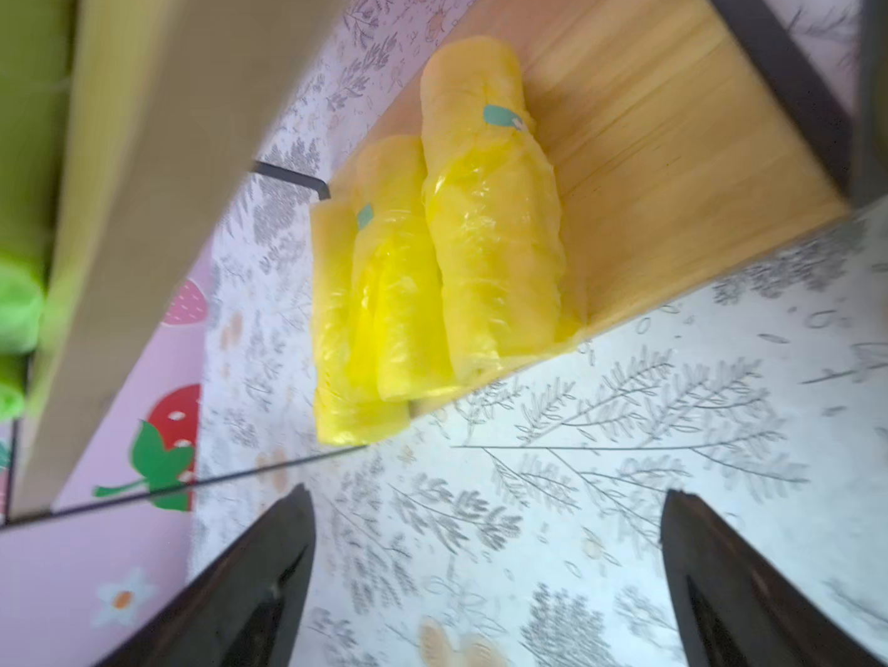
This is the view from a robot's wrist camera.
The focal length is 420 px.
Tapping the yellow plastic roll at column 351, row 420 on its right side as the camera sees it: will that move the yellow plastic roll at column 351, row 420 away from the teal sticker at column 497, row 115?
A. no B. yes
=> B. yes
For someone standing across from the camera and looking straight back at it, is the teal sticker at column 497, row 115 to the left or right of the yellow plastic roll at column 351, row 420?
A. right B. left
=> B. left
